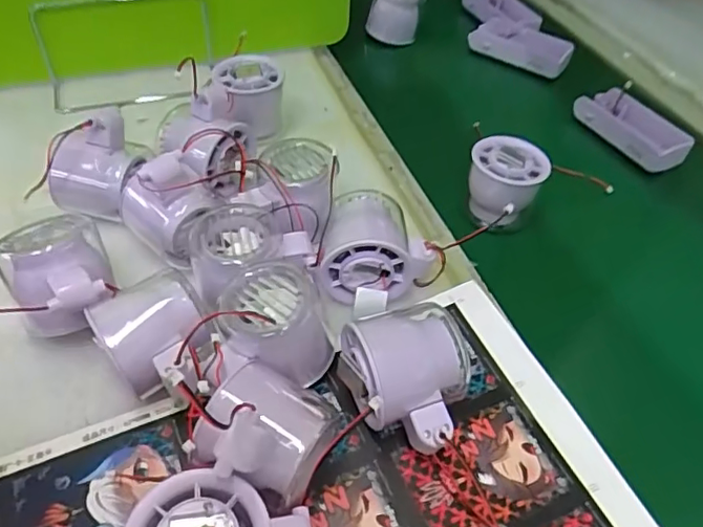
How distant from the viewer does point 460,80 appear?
2.365 feet

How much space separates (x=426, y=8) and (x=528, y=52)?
13.1 cm

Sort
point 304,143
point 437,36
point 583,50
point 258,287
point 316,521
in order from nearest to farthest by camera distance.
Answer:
point 316,521
point 258,287
point 304,143
point 583,50
point 437,36

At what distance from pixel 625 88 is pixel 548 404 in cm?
36.1

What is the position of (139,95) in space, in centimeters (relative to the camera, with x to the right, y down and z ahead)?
(-21.0, -16.6, 58.1)

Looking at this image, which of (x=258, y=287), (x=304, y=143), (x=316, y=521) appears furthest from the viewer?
(x=304, y=143)

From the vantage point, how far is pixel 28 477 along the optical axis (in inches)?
12.01

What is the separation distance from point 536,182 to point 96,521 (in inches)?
14.28

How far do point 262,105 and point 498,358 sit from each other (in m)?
0.28

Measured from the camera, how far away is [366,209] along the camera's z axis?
39.1cm

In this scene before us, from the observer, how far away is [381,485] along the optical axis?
31.7 cm

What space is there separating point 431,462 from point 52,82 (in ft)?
1.59

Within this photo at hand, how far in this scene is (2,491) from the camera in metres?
0.30

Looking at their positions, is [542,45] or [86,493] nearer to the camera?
[86,493]

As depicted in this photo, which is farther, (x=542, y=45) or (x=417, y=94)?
(x=417, y=94)

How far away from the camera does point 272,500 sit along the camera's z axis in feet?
0.96

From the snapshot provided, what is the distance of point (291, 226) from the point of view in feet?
1.30

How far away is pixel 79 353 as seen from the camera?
0.36 m

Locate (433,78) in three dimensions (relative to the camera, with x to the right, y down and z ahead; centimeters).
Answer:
(10.3, -23.2, 73.7)

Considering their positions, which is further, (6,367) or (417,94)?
(417,94)

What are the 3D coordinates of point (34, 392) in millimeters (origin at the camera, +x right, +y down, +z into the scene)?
(-185, 75, 343)

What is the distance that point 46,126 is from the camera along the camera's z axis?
0.50 m

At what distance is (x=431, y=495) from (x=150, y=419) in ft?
0.52
